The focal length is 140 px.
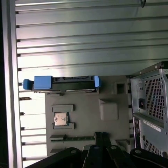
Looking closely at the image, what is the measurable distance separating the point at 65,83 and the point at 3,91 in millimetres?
1183

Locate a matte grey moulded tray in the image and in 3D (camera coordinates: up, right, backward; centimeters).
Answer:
[84,99], at (-4.1, 0.3, -36.4)

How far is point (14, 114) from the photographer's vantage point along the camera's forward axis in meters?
0.38

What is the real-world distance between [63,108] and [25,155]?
6.48 inches

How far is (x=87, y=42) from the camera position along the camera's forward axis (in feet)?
1.25

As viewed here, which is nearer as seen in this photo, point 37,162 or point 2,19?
point 37,162

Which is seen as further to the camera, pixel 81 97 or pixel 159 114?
pixel 81 97

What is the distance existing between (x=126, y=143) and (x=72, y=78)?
0.777ft

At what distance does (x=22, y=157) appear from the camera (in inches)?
14.62

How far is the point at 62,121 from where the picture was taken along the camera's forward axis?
1.160 ft

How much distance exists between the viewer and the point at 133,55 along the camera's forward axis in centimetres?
37.4

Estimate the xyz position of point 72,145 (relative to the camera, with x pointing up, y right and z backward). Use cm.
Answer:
(-15.8, -2.9, -35.2)

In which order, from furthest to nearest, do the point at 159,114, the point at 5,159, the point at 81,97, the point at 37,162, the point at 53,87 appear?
the point at 5,159 → the point at 81,97 → the point at 159,114 → the point at 53,87 → the point at 37,162

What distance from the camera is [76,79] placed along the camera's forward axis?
0.22 m

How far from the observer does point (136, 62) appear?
1.223 feet

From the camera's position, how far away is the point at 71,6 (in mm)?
389

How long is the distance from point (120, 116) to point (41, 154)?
9.18 inches

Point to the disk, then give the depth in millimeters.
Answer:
(71, 82), 220 millimeters

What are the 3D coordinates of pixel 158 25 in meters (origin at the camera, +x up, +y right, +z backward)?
(0.166, 0.209, -0.376)

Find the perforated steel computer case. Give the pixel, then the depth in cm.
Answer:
(154, 101), 26.1 cm
